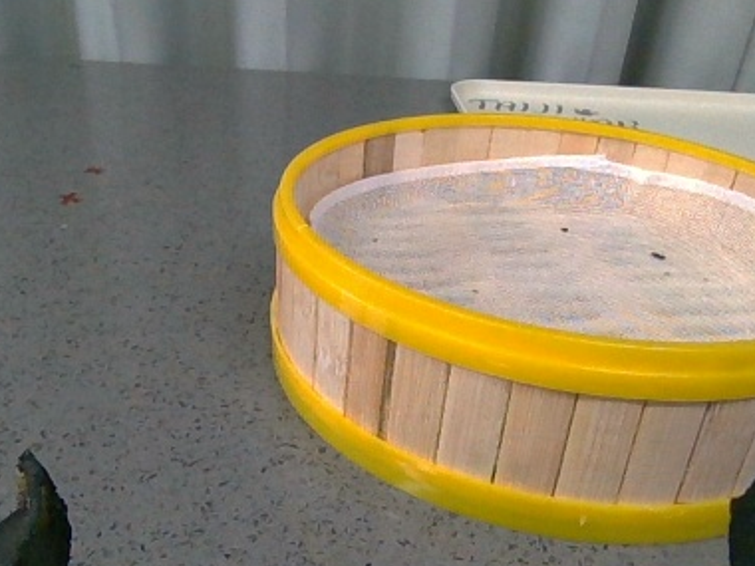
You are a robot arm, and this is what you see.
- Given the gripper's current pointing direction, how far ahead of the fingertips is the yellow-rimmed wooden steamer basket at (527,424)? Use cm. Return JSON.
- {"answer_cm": 10.1}
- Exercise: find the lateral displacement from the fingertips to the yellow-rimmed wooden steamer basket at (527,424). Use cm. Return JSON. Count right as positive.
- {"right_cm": 4.8}
